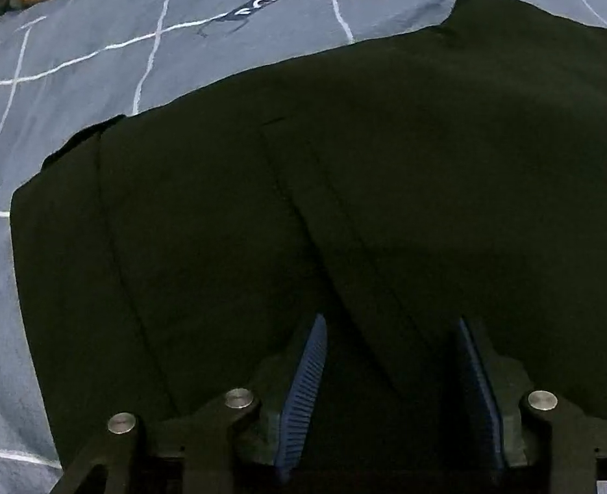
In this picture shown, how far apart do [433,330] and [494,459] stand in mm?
57

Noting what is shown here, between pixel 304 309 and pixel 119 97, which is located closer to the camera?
pixel 304 309

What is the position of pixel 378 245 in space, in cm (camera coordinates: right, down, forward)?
(2.4, 0.0, 12.6)

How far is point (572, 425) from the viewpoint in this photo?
0.060 metres

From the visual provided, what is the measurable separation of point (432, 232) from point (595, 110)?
115 mm

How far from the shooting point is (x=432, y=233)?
12.5 centimetres

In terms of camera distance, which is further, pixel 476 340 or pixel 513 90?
pixel 513 90

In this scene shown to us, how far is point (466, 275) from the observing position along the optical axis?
0.393ft

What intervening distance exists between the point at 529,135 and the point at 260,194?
0.109 m

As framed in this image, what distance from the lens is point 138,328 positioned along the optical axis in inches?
4.83

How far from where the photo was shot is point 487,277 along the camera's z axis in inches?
4.68

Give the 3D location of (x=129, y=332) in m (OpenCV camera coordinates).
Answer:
(-0.059, 0.028, 0.122)

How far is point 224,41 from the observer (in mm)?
219

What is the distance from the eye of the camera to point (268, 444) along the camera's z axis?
71mm

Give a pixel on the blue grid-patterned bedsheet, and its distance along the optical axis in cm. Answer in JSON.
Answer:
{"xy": [82, 91], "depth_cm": 21.1}

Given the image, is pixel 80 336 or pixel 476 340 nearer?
pixel 476 340

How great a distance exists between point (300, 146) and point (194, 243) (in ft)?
0.168

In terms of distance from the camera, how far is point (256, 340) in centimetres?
12.0
